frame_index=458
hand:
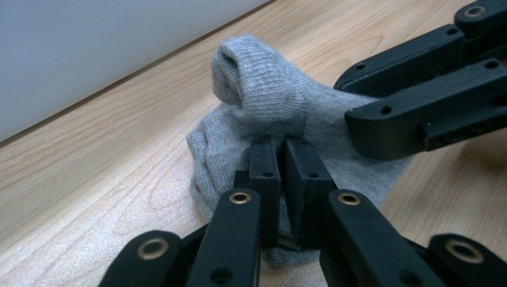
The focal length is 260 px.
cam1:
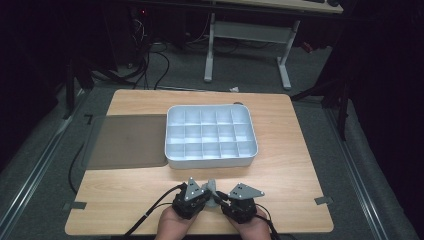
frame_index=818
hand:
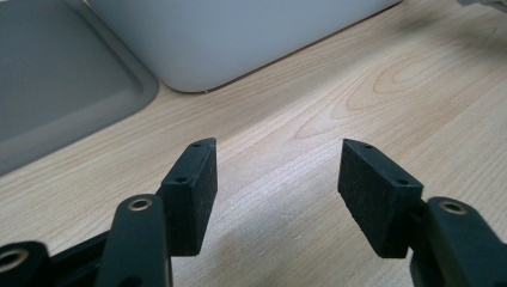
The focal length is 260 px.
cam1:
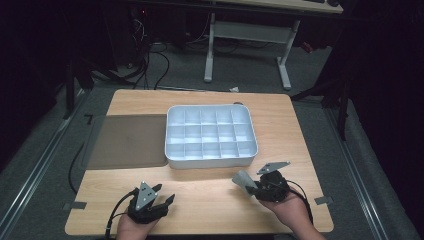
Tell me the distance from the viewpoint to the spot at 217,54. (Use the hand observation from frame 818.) Approximately 163 mm.
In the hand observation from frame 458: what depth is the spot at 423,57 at Somewhere near 85 mm.
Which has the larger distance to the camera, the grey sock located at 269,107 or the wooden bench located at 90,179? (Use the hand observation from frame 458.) The wooden bench.
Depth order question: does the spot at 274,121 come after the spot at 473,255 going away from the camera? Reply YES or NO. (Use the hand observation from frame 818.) YES
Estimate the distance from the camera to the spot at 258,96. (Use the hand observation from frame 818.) Estimated at 181 mm.
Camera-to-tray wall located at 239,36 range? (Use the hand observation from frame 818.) 166 mm, roughly.
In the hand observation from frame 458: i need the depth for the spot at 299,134 Maybe 87 mm.
